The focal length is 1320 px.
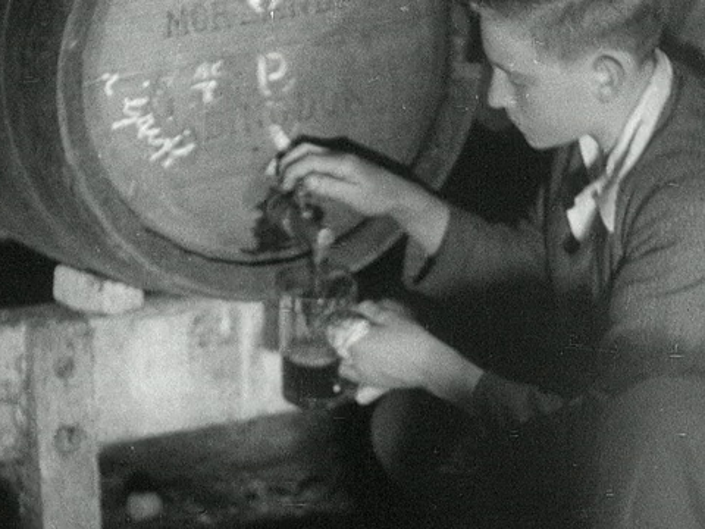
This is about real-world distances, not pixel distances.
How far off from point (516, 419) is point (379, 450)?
0.61 meters

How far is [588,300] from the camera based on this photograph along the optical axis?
2.67 meters

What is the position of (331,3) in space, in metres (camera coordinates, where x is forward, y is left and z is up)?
(2.41, 0.04, 0.47)

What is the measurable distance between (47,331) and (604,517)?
3.57 ft

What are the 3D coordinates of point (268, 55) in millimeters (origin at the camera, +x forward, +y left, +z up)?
(2364, 151, 374)

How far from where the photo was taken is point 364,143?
2.59 metres

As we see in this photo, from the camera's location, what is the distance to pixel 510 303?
2.85 metres

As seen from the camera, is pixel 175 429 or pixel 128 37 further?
pixel 175 429

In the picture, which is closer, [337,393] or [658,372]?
[658,372]

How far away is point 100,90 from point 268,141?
369mm

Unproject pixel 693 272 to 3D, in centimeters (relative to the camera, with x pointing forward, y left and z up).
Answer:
(218, -56, -1)

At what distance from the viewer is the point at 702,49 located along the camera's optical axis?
350 cm

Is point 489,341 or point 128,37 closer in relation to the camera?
point 128,37

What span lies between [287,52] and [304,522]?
4.18 feet

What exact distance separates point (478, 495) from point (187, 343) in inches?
25.5

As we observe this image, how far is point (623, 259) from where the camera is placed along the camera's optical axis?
2.36 m

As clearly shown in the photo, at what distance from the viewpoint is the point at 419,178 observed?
2.68m

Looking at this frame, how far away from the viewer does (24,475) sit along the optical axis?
2.58 metres

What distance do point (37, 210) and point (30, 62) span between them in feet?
1.06

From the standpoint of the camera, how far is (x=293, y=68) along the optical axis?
2.41m

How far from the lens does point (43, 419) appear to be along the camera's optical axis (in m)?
2.50
